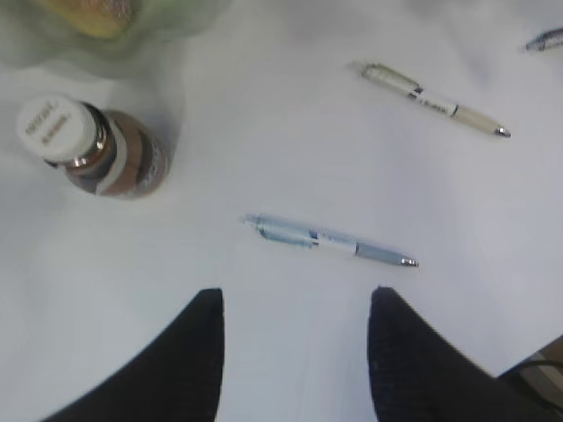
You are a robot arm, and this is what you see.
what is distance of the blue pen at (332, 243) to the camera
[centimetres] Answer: Depth: 39.0 centimetres.
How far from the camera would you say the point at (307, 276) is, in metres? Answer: Somewhere near 0.392 metres.
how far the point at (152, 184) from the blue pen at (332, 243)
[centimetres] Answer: It comes to 14.9 centimetres.
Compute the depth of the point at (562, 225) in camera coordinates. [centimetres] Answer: Roughly 41.8 centimetres.
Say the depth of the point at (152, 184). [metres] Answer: The point at (152, 184) sits about 0.343 metres away.
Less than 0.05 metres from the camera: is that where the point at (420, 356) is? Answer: No
